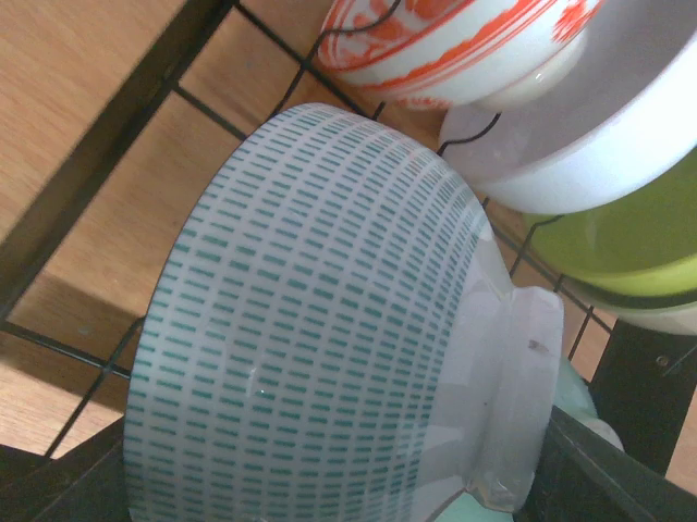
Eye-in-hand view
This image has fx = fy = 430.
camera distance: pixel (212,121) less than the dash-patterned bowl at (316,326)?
no
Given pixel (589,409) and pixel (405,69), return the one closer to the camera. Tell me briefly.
Measured from the camera, the closer of pixel (589,409) and pixel (405,69) is pixel (405,69).
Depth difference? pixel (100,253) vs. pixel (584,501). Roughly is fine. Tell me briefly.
The depth gap between pixel (584,501) and the farther pixel (100,253) is 92 mm.
